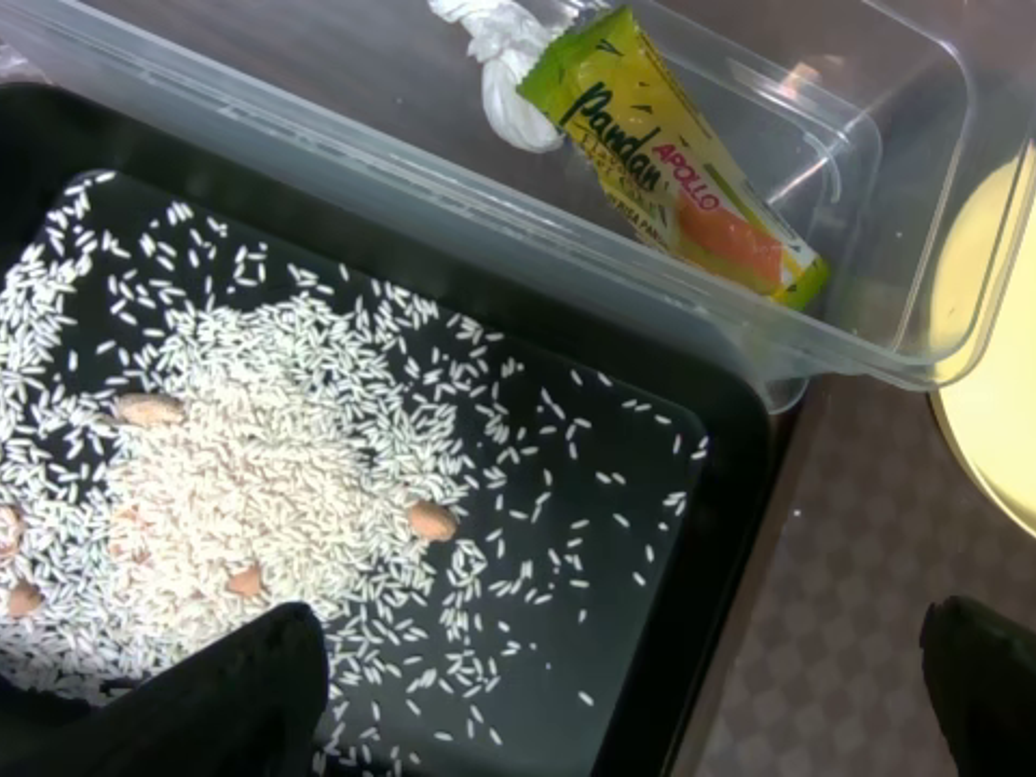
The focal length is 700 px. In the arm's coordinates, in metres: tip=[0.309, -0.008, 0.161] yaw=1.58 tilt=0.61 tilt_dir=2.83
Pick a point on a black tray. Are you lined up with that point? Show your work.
Black tray: at (26, 137)
Where the gripper would land if lowered vertically: (514, 533)
Gap right in the picture: about -0.159 m
Gap up in the picture: about 0.124 m
Picture right, in the arm's axes = (cos(yaw), sin(yaw)) = (cos(1.58), sin(1.58)) = (-0.009, 1.000)
Picture up, in the arm's axes = (-sin(yaw), cos(yaw)) = (-1.000, -0.009)
Move = gap right * picture right + gap up * picture up = -0.159 * (-0.009, 1.000) + 0.124 * (-1.000, -0.009) = (-0.123, -0.160) m
New position = tip + move = (0.309, -0.008) + (-0.123, -0.160) = (0.186, -0.168) m
Length of the move = sqrt((-0.123)^2 + (-0.160)^2) = 0.202 m
Lined up (within 0.02 m)? 0.202 >= 0.02, so no
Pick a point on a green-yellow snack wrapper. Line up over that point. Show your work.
Green-yellow snack wrapper: at (598, 85)
Where the gripper would land if lowered vertically: (514, 533)
Gap right in the picture: about 0.018 m
Gap up in the picture: about 0.148 m
Picture right, in the arm's axes = (cos(yaw), sin(yaw)) = (cos(1.58), sin(1.58)) = (-0.009, 1.000)
Picture up, in the arm's axes = (-sin(yaw), cos(yaw)) = (-1.000, -0.009)
Move = gap right * picture right + gap up * picture up = 0.018 * (-0.009, 1.000) + 0.148 * (-1.000, -0.009) = (-0.148, 0.017) m
New position = tip + move = (0.309, -0.008) + (-0.148, 0.017) = (0.161, 0.009) m
Length of the move = sqrt((-0.148)^2 + 0.017^2) = 0.149 m
Already lined up (within 0.02 m)? 0.149 >= 0.02, so no
